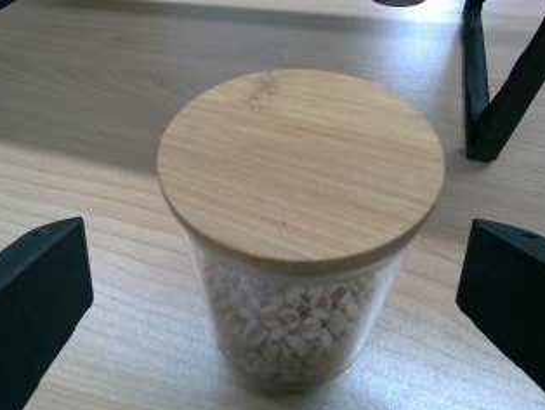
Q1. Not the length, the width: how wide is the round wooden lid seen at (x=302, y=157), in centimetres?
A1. 7.7 cm

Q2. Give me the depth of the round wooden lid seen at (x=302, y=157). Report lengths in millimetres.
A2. 106 mm

